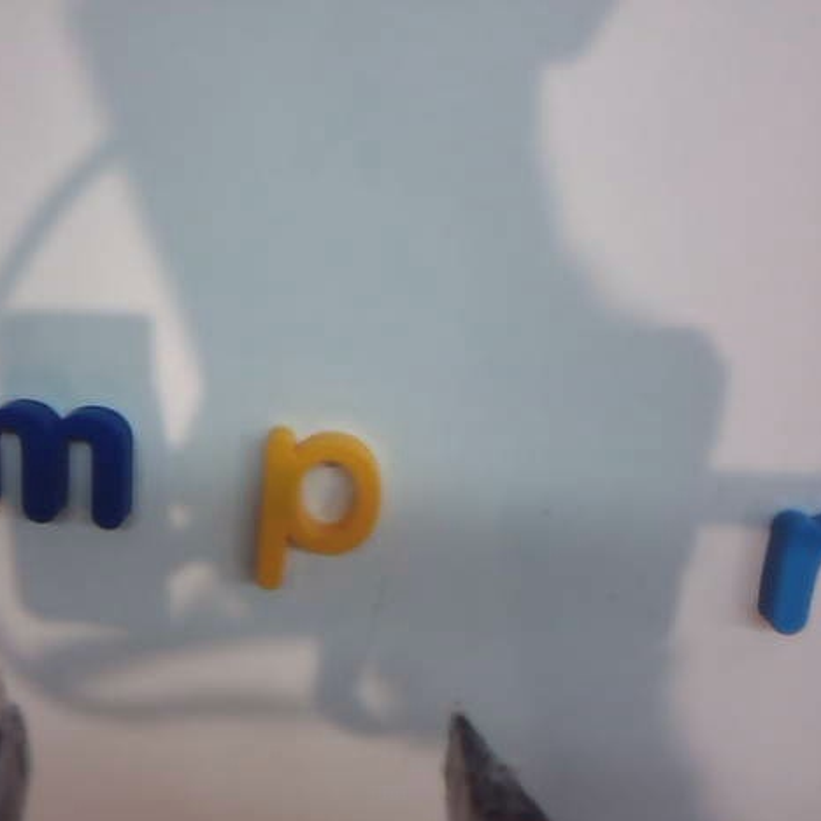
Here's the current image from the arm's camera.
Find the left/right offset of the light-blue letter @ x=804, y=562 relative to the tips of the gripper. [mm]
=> right 99 millimetres
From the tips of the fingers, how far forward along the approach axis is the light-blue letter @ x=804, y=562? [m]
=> 0.052 metres
